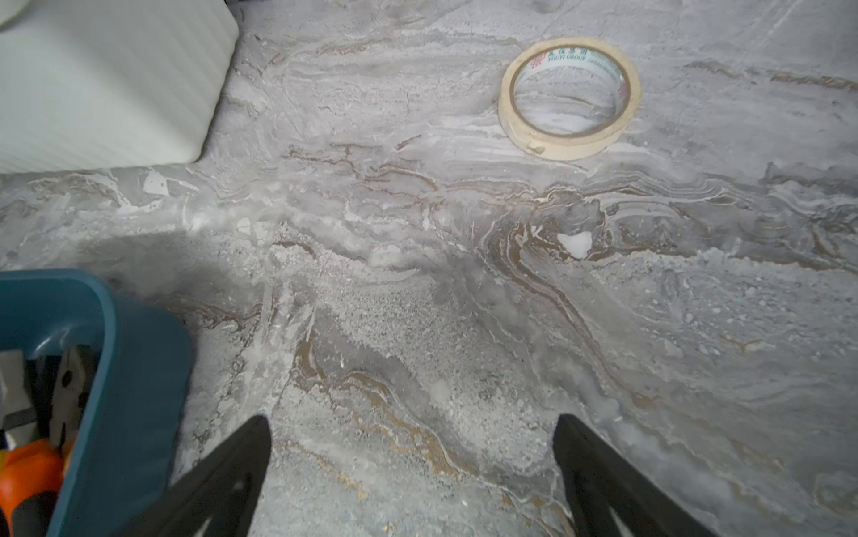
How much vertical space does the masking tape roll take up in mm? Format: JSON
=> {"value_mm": 16}
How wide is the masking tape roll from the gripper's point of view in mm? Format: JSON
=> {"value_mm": 99}
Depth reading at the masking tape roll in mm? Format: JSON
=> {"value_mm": 234}
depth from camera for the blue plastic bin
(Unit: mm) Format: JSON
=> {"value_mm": 160}
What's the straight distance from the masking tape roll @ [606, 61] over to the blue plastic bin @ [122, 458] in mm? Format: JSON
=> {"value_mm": 397}
